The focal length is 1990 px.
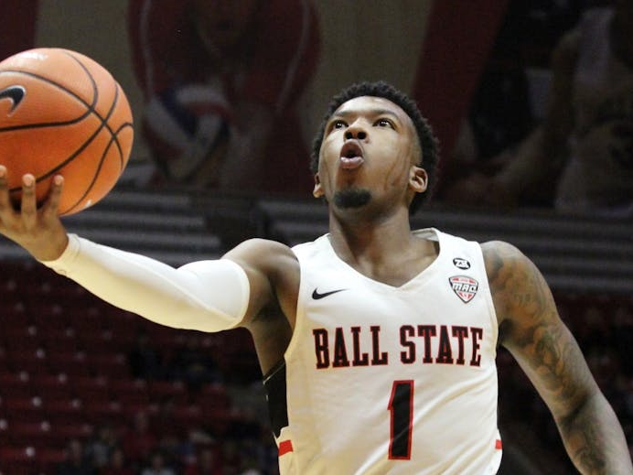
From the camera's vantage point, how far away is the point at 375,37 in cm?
2622

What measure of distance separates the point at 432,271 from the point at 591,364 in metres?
17.5

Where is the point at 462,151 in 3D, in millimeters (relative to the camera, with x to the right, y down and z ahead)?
(1989, -1172, 27097)

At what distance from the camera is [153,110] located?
2583cm

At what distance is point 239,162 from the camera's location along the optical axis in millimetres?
26677

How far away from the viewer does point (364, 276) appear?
615 cm

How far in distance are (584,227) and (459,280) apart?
2339cm

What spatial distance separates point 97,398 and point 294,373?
15.5 m

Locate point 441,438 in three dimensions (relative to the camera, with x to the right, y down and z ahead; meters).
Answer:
(0.36, 0.58, 5.77)

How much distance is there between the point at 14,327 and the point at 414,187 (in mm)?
16661

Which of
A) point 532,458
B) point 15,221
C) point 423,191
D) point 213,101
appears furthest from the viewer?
point 213,101

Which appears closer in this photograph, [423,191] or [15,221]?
[15,221]

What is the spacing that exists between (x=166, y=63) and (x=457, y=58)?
3962 mm

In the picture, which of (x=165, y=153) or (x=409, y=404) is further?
(x=165, y=153)

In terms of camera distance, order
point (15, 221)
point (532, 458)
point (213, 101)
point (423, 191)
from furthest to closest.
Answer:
point (213, 101) → point (532, 458) → point (423, 191) → point (15, 221)

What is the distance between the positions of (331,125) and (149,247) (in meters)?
20.2

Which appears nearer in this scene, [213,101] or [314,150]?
[314,150]

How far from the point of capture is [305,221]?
27.8 m

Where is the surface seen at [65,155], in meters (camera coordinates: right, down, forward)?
(-0.61, -0.20, 4.83)

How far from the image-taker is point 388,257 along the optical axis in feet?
20.8

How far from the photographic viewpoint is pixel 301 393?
5.90m

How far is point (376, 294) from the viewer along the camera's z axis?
602 cm

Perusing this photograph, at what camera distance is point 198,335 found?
24.6 m
